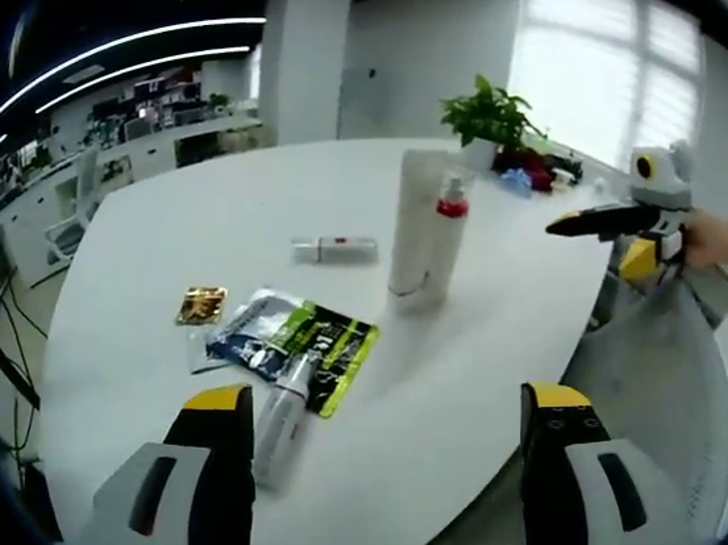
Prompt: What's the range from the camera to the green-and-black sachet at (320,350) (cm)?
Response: 27.2 centimetres

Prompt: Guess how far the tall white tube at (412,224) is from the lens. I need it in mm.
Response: 255 millimetres

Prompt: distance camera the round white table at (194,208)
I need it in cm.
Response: 53.6 centimetres

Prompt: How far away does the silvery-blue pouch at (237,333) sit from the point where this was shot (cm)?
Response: 27.7 centimetres

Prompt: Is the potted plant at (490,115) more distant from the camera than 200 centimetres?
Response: No

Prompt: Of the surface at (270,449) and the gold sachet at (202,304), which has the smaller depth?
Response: The surface at (270,449)

